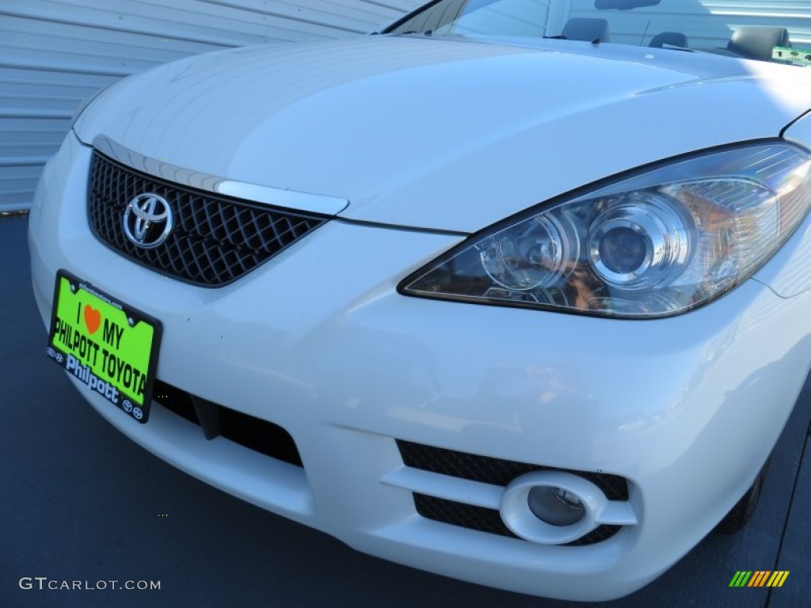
depth from camera for the green license plate
Report lengths in metres. Answer: 1.86m
Find the distance between the fog light and the camera. Report lengths in metres. Answer: 1.64m
If I drew a straight line from the green license plate near (104, 344) to the fog light near (555, 505), how long would it be? Report lengths in metres. Answer: 0.80m
what depth is the toyota emblem at
Report lengths in metres. Answer: 1.87m
